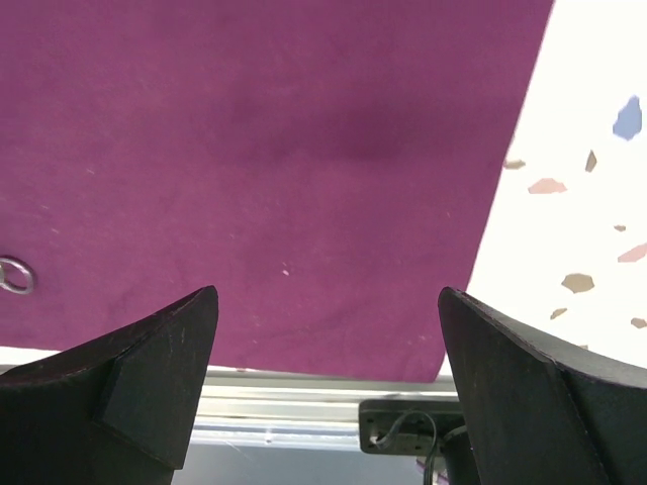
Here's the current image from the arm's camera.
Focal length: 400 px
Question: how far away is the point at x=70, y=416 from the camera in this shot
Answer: Approximately 6.5 cm.

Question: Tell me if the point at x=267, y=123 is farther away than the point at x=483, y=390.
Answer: yep

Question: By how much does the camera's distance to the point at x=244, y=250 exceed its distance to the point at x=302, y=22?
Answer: Something like 7.1 cm.

